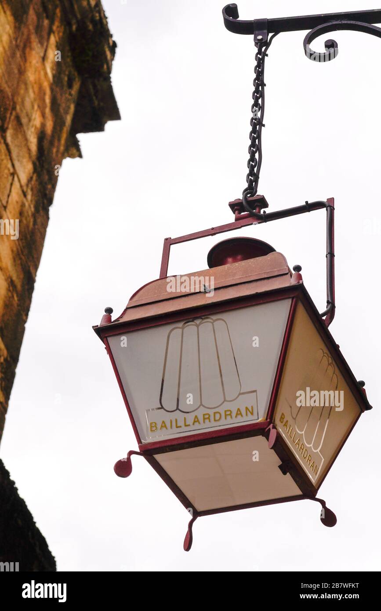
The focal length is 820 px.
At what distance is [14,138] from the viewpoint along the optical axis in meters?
4.34

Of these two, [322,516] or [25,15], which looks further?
[25,15]

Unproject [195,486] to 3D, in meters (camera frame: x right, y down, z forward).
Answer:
(0.02, 0.71, 3.22)

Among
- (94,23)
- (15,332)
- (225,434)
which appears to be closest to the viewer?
(225,434)

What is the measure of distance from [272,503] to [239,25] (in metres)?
2.67

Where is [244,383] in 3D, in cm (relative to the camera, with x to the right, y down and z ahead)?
(19, 29, 298)

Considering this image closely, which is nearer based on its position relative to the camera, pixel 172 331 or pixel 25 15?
pixel 172 331

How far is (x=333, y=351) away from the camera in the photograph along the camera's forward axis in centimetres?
322

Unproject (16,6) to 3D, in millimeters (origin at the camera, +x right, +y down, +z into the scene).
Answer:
(-929, -1600, 4383)

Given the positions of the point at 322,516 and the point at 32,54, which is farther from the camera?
the point at 32,54

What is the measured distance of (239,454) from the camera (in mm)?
3012

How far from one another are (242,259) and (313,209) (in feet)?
1.32

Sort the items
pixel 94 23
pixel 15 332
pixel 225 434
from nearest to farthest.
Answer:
1. pixel 225 434
2. pixel 15 332
3. pixel 94 23

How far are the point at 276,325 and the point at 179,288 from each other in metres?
0.49

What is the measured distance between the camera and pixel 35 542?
4023 millimetres

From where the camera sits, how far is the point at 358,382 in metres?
3.46

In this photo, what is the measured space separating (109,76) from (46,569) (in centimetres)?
319

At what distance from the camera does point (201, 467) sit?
3.11 m

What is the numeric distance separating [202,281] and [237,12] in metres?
2.07

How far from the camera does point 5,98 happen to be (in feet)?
13.9

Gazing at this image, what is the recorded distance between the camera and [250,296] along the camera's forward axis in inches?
122

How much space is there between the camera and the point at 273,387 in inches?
114

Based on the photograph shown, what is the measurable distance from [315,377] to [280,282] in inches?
15.3
